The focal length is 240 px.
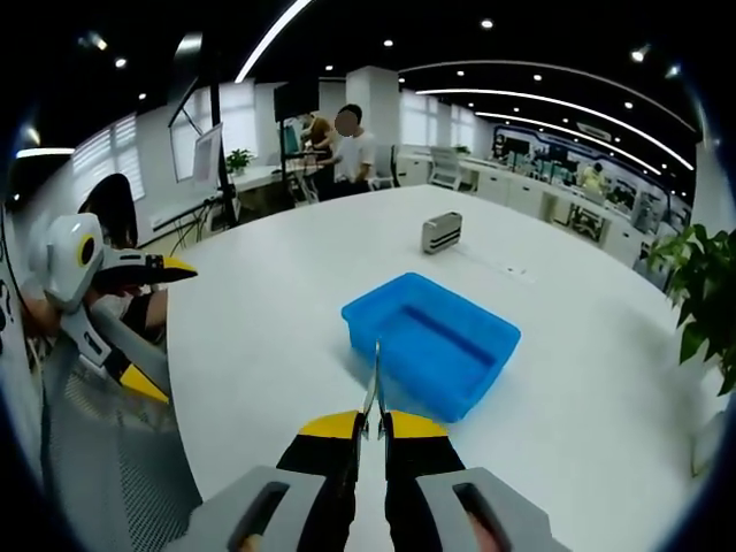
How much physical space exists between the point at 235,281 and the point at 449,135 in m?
6.41

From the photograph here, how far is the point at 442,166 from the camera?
2.57 metres

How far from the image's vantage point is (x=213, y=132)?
554 millimetres

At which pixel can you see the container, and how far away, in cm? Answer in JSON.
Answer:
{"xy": [432, 336], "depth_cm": 29.5}

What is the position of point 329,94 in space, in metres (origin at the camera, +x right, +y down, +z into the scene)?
(-0.787, -3.898, 3.483)

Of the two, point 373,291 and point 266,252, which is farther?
point 266,252

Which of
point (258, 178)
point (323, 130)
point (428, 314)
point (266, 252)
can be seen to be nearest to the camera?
point (428, 314)

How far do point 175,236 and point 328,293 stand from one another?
14.361ft

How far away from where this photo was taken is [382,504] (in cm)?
14.2

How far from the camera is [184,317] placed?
324mm

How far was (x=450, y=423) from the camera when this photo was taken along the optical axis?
20.2cm

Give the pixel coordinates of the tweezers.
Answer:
[375, 386]

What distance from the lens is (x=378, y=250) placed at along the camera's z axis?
0.50 m

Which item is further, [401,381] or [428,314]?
[428,314]

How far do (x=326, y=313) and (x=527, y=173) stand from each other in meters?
5.61

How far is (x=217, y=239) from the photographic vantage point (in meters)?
0.60

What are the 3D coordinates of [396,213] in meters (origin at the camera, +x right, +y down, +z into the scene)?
(0.079, -0.248, 0.703)

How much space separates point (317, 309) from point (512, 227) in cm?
65.6

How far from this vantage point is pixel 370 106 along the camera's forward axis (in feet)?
10.09
